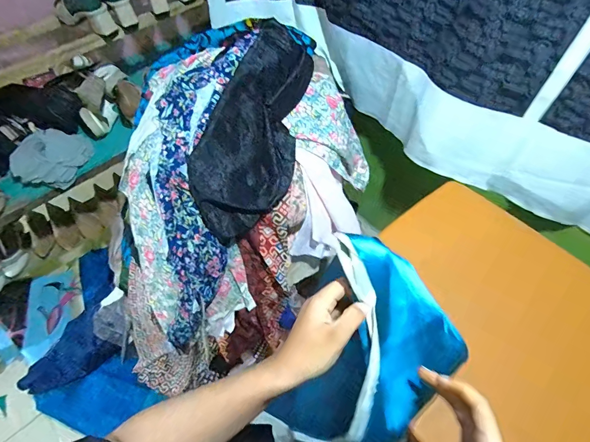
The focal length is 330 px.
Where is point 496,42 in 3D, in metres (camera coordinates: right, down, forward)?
(0.382, -0.337, 0.627)

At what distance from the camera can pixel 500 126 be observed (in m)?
0.772

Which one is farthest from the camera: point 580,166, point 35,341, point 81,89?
point 35,341

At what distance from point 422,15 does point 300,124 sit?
1.195 feet

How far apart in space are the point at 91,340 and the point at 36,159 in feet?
2.041

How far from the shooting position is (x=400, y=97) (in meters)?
0.925

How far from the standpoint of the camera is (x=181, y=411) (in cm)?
33.2

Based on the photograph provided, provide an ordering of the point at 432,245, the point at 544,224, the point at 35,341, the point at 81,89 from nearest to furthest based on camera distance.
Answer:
the point at 432,245
the point at 544,224
the point at 81,89
the point at 35,341

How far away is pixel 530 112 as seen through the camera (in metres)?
0.697

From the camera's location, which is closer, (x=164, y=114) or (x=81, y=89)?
(x=164, y=114)

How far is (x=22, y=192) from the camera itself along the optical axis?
0.925 metres

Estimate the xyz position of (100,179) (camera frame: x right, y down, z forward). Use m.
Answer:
(-0.794, -0.171, 1.349)

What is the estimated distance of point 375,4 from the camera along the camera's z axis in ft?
2.729

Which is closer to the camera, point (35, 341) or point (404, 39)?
point (404, 39)

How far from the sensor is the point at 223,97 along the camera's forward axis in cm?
66.7

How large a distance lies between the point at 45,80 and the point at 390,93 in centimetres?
101.4

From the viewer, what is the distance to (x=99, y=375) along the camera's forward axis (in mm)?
1164

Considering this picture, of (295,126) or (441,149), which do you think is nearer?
(295,126)

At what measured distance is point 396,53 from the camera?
0.876 m

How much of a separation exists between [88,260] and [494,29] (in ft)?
5.354

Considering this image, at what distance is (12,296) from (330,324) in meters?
1.623

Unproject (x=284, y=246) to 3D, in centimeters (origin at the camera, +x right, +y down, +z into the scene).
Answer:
(-2.7, 6.3, 81.6)

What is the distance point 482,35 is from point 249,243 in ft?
2.112
